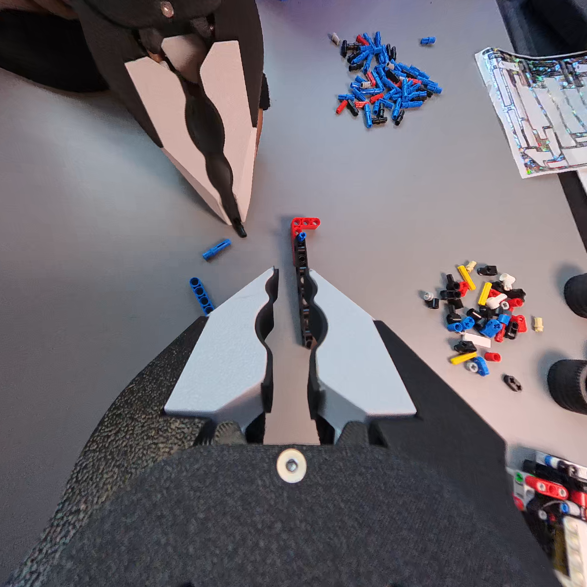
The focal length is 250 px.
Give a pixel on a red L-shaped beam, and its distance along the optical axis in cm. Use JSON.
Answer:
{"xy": [304, 223], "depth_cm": 20.5}

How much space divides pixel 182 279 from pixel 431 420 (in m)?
0.18

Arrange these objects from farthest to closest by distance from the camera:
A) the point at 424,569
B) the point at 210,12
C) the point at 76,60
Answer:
the point at 76,60, the point at 210,12, the point at 424,569

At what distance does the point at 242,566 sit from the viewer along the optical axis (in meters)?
0.04

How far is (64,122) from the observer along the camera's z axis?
0.642ft

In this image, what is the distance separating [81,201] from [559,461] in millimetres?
399

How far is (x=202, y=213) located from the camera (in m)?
0.20

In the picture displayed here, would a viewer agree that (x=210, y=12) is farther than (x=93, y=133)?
No

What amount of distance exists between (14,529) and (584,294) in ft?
1.46

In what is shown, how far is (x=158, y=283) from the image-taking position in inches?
7.15

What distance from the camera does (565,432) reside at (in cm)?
20.5

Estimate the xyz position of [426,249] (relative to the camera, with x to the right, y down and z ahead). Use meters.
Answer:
(0.120, -0.039, 0.223)

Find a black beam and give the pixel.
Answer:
[301, 295]

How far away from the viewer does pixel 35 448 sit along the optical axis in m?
0.15

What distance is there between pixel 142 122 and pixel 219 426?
6.94 inches

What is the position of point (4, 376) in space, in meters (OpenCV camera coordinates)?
(-0.182, 0.052, 0.155)

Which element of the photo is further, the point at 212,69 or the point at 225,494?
the point at 212,69

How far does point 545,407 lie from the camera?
0.21 meters

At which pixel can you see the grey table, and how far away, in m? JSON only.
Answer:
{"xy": [365, 197], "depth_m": 0.225}

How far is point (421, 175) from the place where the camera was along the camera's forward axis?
240mm
